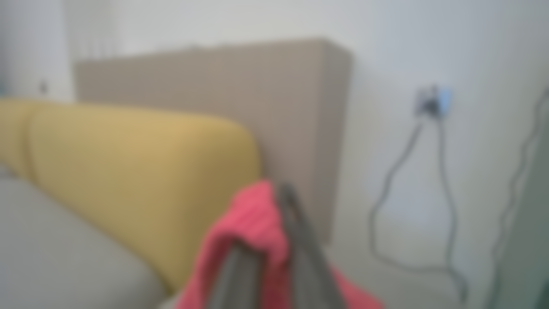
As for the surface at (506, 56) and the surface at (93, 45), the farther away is the surface at (93, 45).
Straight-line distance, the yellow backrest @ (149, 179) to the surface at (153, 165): 1.6 inches.
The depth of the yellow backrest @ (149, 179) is 23.7 inches.
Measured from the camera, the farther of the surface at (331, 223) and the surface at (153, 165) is the surface at (331, 223).
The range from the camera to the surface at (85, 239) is 25.5 inches.
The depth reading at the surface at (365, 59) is 32.6 inches.
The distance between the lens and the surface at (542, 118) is 24.3 inches.
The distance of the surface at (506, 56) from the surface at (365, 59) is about 14.2 inches.
